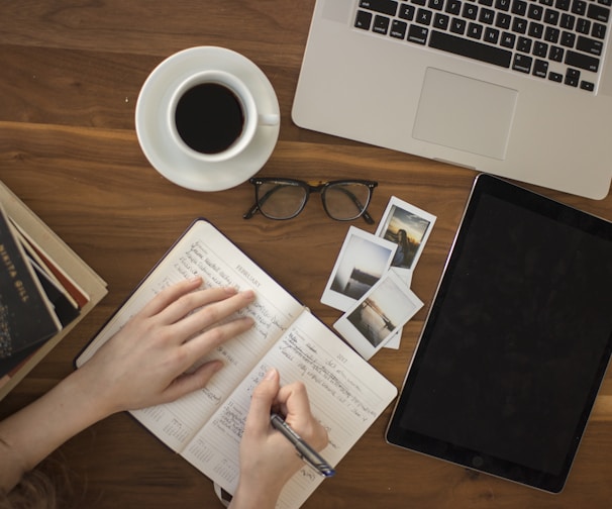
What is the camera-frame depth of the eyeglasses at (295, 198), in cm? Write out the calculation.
Edges: (254, 198), (370, 201)
Actual size across the view ≈ 16.4 cm
Size in the image = √((370 − 254)² + (201 − 198)²) = 116 px
Focal length ≈ 560 px
Distance from the camera = focal length × actual size / size in the image = 560 × 16.4 / 116 = 79.2 cm
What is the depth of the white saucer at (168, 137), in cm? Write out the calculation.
Edges: (207, 46), (207, 192)
Actual size across the view ≈ 18.1 cm
Size in the image = 192 − 46 = 146 px
Distance from the camera = focal length × actual size / size in the image = 560 × 18.1 / 146 = 69.4 cm
